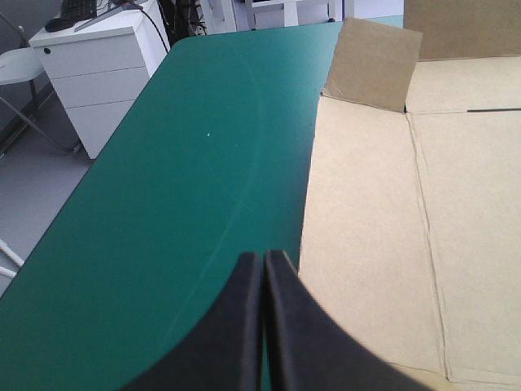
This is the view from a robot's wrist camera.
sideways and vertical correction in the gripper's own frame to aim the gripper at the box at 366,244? Right by 8.9 cm, down by 9.8 cm.
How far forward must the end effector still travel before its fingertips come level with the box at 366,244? 18.6 cm.
